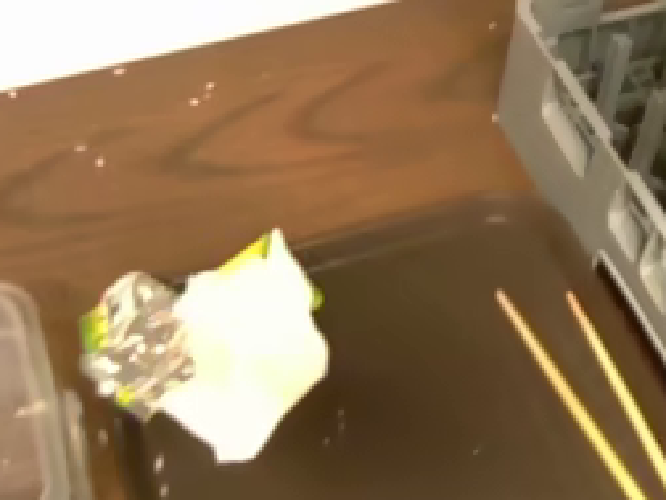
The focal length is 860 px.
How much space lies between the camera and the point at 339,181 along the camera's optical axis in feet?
2.01

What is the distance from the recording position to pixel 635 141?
601mm

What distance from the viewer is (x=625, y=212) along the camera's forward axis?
497 millimetres

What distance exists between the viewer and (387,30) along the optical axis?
27.38 inches

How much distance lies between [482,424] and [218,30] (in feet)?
1.21

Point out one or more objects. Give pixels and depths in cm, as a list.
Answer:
- crumpled foil ball [138,329]: 48.3 cm
- crumpled white napkin [257,355]: 50.4 cm

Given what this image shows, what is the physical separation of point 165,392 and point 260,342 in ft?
0.19

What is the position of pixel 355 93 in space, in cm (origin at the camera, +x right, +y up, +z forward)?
(2.0, 11.4, 65.8)

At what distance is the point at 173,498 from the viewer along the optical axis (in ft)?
1.59

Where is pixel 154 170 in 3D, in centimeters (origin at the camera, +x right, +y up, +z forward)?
(-11.4, 5.1, 62.6)

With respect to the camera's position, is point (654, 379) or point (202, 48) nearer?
point (654, 379)

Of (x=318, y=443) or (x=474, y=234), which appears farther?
(x=474, y=234)

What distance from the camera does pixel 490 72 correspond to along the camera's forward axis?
0.67 m

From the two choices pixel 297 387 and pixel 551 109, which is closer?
pixel 297 387

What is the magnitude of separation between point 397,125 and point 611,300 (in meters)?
0.21

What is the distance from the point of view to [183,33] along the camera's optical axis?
26.87 inches

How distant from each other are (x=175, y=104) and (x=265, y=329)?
22.2cm

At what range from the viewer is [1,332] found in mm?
469
